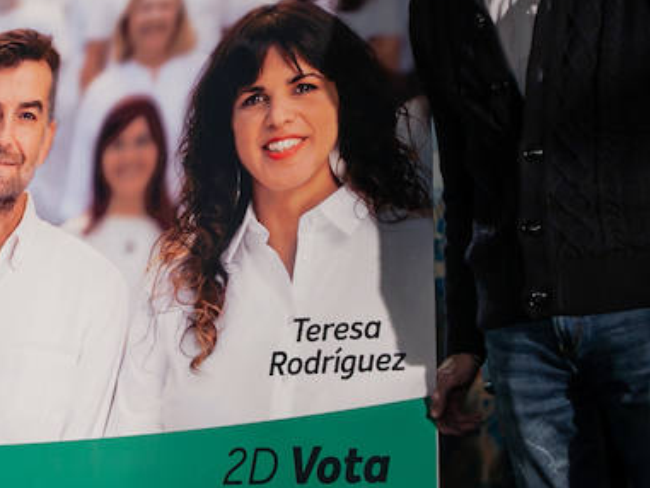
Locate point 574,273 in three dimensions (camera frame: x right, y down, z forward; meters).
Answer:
(0.41, 0.05, 1.90)

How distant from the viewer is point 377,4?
6.97 feet

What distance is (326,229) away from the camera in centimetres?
207

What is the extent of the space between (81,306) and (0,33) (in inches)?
26.0

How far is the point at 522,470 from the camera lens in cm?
200

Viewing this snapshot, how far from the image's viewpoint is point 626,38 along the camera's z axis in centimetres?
195

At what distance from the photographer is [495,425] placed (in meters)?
3.93

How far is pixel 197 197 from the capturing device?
2.16 meters

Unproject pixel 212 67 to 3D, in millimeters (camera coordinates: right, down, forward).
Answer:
(-229, -361, 2194)

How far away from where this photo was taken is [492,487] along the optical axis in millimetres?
3902

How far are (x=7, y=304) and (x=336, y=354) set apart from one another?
0.71 metres

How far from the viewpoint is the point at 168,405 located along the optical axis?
208cm

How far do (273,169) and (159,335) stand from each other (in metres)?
0.39

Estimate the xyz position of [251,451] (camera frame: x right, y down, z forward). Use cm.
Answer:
(-14, 38, 203)

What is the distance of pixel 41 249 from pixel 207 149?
0.41 meters

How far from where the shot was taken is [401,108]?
2076 millimetres

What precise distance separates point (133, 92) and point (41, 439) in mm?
734

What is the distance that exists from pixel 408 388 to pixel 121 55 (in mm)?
910
